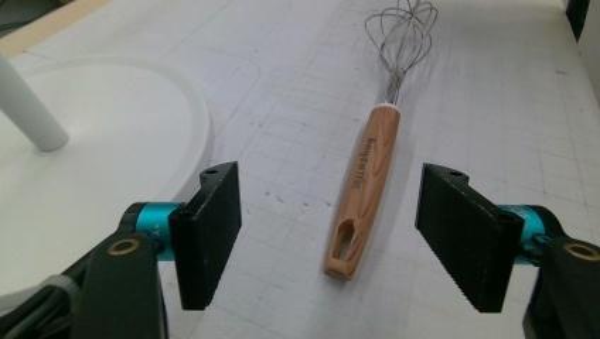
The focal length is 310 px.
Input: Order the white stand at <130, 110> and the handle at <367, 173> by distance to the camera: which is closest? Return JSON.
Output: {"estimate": "handle"}
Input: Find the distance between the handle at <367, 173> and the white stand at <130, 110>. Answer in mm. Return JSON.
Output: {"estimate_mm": 179}
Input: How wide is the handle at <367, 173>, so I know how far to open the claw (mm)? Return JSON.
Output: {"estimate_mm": 21}
